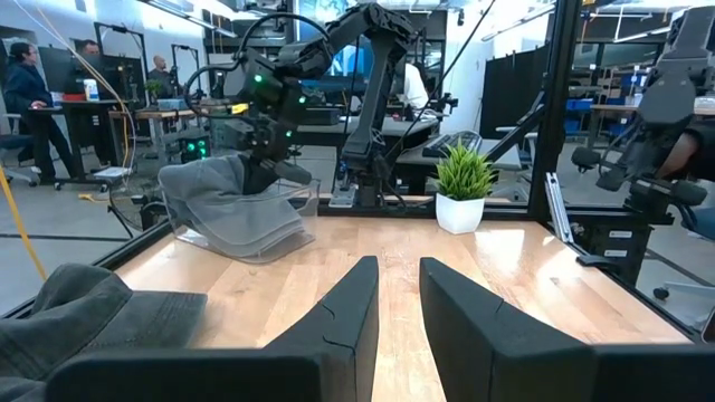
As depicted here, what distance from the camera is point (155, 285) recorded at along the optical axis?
48.6cm

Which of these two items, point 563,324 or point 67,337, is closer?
point 67,337

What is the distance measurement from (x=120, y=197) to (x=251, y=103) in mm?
2740

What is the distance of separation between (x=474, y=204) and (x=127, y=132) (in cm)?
383.4

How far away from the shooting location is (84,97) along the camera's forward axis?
11.357ft

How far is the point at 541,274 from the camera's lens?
542mm

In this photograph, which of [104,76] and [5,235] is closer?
[5,235]

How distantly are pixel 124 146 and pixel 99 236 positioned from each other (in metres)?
1.34

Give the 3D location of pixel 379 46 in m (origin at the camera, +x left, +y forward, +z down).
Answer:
(-0.037, 0.714, -0.313)

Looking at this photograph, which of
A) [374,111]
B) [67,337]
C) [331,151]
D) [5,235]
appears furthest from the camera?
[5,235]

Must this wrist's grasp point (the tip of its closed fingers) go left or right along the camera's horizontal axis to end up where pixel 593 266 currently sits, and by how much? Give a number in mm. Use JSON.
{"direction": "right", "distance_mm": 361}

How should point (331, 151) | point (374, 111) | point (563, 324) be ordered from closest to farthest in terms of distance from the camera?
point (563, 324) < point (374, 111) < point (331, 151)

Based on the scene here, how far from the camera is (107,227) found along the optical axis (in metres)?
2.73

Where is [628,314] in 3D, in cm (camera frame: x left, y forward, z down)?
(-33.4, 44.6, 13.7)

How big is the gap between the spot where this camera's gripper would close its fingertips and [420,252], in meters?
0.51

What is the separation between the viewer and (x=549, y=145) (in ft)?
2.38

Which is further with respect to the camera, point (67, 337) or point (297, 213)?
point (297, 213)

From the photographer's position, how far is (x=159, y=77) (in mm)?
4054

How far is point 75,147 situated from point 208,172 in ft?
12.72

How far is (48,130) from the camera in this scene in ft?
11.42

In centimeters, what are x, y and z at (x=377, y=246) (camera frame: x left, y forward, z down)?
(-2.9, 62.9, 7.3)

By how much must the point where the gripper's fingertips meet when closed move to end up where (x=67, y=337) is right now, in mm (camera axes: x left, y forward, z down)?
(268, 206, 99)

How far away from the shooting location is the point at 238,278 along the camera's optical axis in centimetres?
50.9

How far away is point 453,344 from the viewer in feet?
0.25

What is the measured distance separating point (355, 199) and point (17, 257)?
2.59 m

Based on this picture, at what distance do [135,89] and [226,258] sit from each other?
3903 millimetres

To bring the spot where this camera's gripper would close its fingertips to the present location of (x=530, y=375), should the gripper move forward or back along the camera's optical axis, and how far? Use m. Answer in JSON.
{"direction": "back", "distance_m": 0.062}
